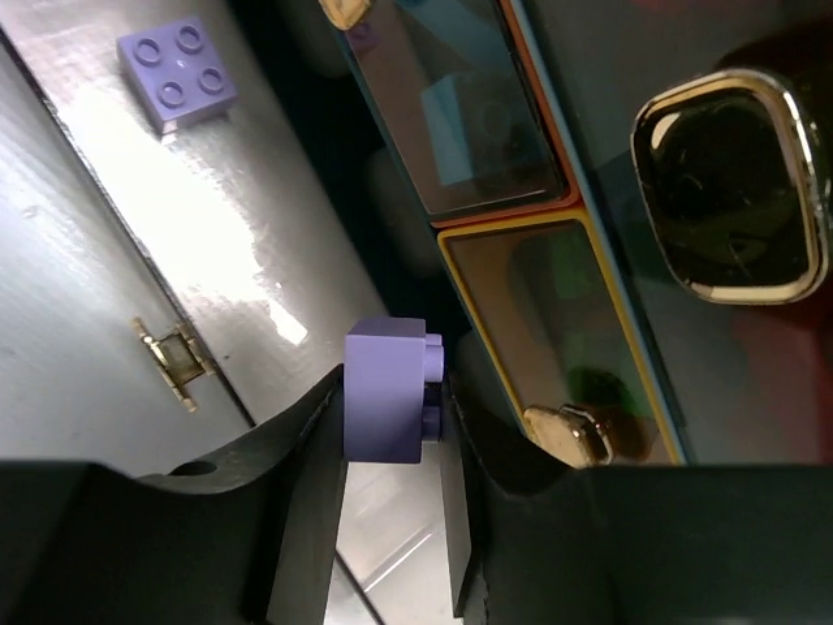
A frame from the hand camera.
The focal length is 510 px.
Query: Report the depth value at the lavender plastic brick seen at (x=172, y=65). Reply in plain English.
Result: Measured from the camera, the lavender plastic brick seen at (x=172, y=65) is 196 mm away.
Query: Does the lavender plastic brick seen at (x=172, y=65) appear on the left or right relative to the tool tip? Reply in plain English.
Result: To center on the lavender plastic brick seen at (x=172, y=65), the arm must translate left.
